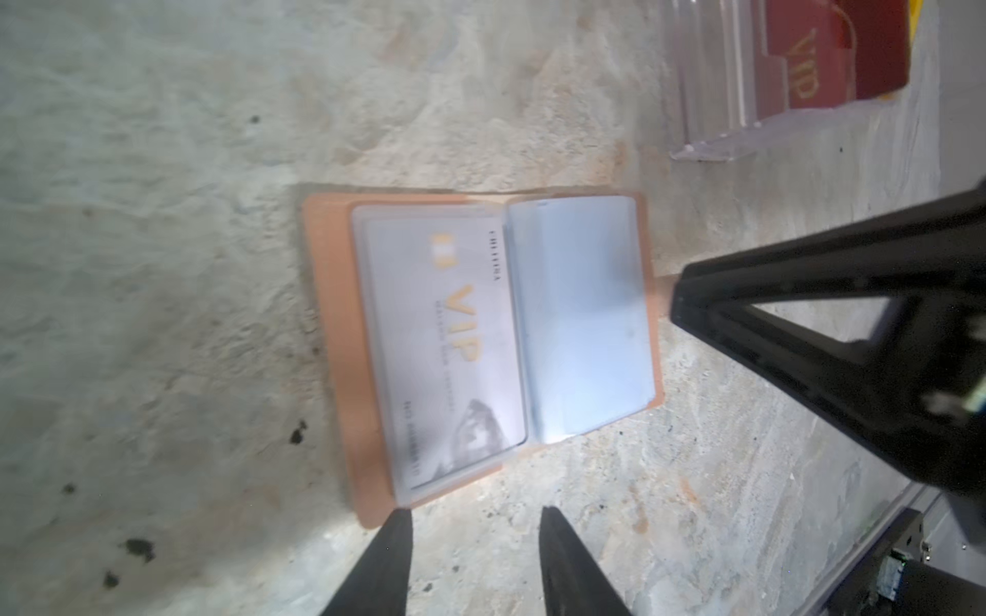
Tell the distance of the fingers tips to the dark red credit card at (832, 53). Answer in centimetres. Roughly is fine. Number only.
25
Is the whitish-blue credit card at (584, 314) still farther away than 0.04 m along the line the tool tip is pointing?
Yes
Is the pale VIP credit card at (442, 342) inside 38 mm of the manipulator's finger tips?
No
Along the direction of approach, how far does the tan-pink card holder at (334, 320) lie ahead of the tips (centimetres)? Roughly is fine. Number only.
4
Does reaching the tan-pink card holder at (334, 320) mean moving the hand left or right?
left
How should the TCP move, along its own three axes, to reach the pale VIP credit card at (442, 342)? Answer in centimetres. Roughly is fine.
left by 1; up by 3; forward by 5
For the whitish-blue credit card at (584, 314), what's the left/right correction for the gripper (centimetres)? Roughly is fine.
right by 5
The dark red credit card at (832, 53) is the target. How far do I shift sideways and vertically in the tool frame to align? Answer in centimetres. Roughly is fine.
right by 17; up by 12
